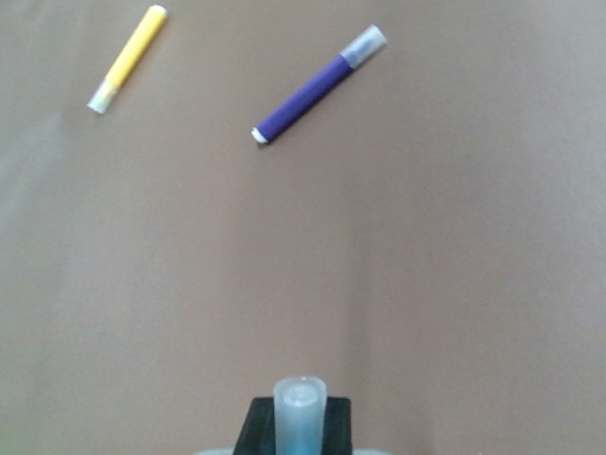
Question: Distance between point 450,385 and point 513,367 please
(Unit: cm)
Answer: approx. 3.8 cm

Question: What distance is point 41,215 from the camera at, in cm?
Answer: approx. 56.3 cm

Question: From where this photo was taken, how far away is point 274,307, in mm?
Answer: approx. 386 mm

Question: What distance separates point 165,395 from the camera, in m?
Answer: approx. 0.405 m

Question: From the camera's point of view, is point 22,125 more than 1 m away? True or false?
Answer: false

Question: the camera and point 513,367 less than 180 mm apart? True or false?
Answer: false

